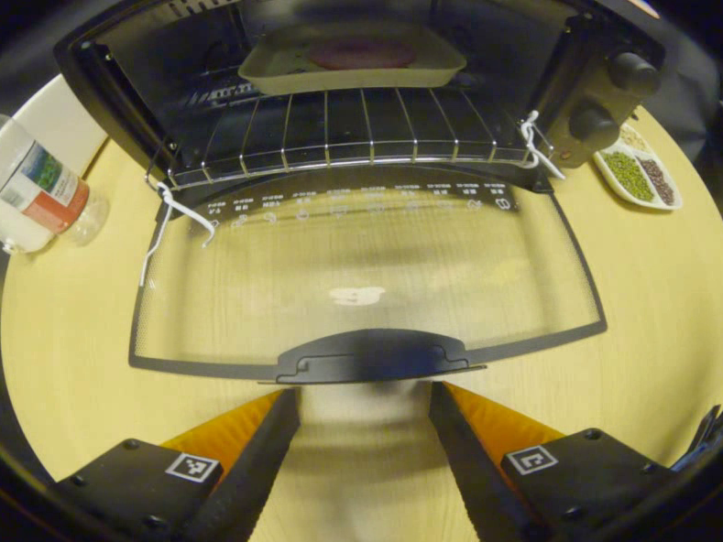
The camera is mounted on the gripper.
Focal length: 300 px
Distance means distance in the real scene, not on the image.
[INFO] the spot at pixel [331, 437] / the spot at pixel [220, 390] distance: 3.0 in
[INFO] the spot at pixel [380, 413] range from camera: 5.9 in
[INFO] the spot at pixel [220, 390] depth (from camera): 6.1 in
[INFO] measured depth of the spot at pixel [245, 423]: 4.0 in
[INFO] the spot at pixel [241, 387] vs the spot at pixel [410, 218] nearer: the spot at pixel [241, 387]
